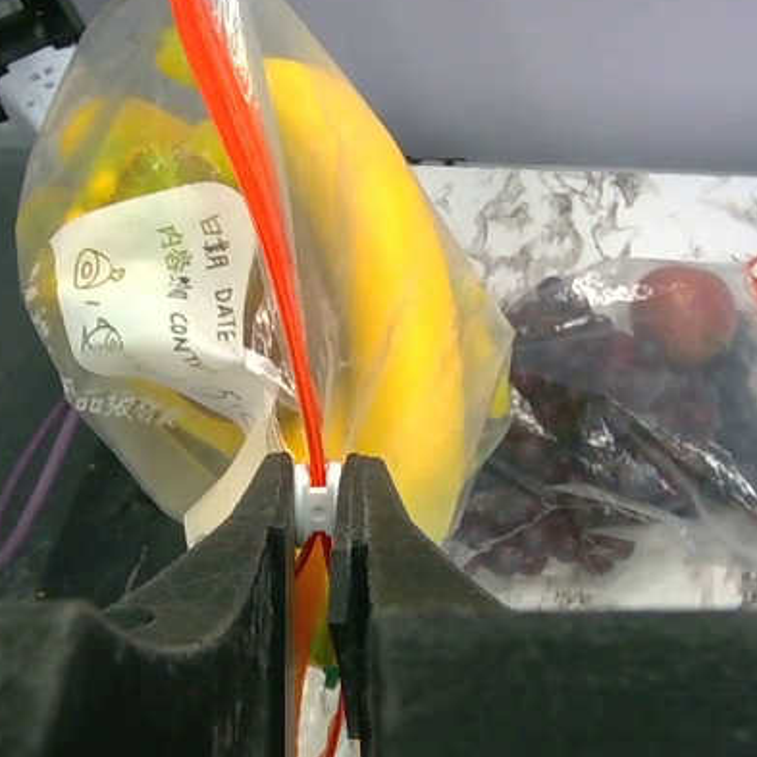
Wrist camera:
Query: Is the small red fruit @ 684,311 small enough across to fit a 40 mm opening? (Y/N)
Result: N
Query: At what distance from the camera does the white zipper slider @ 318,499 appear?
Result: Along the camera's viewing axis, the white zipper slider @ 318,499 is 13.2 cm out.
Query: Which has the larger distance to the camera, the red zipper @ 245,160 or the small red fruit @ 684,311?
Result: Of the red zipper @ 245,160 and the small red fruit @ 684,311, the one farther from the camera is the small red fruit.
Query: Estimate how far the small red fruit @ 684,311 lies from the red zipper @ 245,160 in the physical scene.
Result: Between the red zipper @ 245,160 and the small red fruit @ 684,311, the distance is 34.5 cm.
